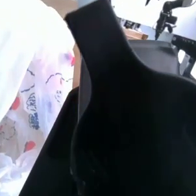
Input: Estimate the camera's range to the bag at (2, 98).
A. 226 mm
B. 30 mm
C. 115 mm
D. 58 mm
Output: A
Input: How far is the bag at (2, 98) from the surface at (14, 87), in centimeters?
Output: 1.8 cm
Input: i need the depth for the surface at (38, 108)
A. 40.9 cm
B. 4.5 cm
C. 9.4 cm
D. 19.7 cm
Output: A
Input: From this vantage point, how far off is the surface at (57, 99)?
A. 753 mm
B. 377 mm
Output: B
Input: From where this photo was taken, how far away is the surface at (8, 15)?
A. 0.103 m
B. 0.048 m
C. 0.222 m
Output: C
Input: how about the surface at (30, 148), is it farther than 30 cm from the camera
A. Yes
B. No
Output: A
